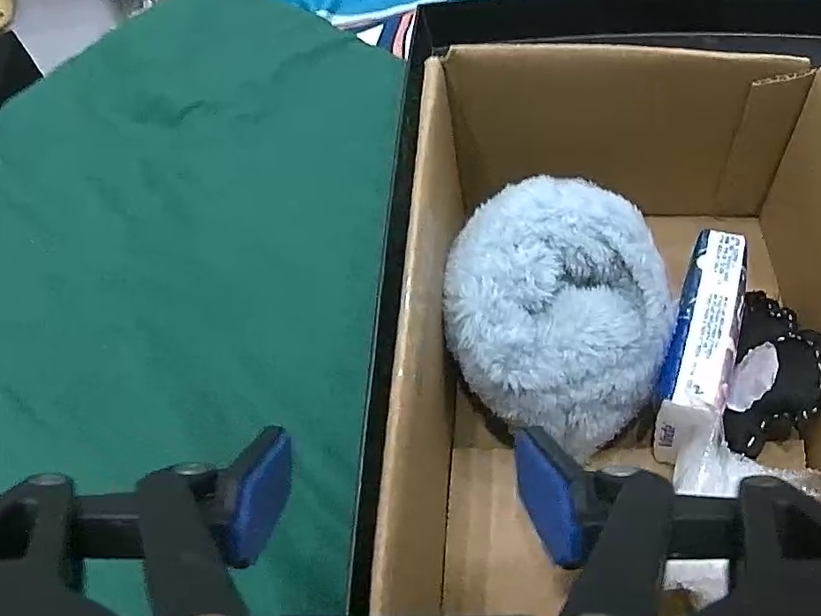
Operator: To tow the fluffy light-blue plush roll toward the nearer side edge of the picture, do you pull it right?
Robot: yes
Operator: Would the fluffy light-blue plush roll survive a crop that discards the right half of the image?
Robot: no
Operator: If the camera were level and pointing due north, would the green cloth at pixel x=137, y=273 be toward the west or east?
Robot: west
